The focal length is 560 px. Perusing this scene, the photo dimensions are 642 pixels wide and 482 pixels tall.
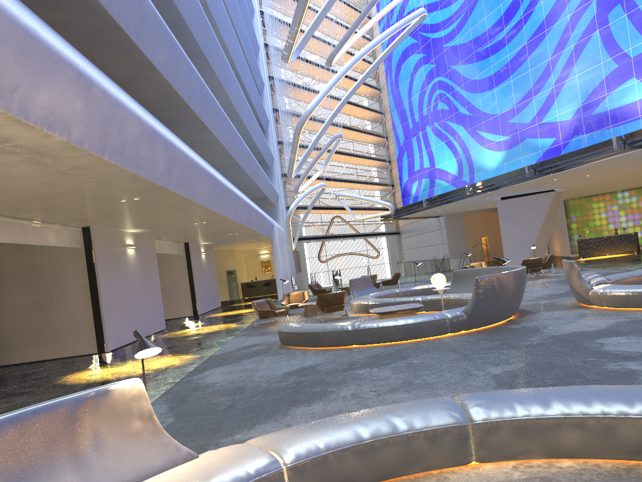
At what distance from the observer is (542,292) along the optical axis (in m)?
15.5

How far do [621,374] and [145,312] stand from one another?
604 inches

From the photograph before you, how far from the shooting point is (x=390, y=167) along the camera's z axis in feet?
195

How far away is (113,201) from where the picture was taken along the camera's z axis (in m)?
11.5

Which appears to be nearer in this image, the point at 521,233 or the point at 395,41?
the point at 395,41

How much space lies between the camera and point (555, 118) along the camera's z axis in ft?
81.6

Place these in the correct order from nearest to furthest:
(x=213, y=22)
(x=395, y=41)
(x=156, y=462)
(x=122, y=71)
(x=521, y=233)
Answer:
(x=156, y=462) < (x=122, y=71) < (x=213, y=22) < (x=395, y=41) < (x=521, y=233)

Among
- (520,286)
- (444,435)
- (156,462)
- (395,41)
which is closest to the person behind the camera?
(156,462)

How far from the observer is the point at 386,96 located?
5779 centimetres

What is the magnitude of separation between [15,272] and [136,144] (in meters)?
8.52

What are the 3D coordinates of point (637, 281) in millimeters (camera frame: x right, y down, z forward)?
(7458, 505, 13076)

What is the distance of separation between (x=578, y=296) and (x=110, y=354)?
11.4 meters

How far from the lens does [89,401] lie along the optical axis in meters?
3.43

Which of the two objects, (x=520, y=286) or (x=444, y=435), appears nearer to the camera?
(x=444, y=435)

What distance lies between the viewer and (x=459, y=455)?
3878mm

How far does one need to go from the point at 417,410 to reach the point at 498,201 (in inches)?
1202

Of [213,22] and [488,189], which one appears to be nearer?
[213,22]

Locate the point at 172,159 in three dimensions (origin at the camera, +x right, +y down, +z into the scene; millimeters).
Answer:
(-2847, -1936, 10669)

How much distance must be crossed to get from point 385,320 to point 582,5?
1946cm

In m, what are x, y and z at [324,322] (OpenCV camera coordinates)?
(0.09, 1.71, 15.12)

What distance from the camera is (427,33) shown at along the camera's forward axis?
34.5 meters

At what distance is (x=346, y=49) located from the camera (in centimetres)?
2161

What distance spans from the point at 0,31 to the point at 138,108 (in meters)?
4.20
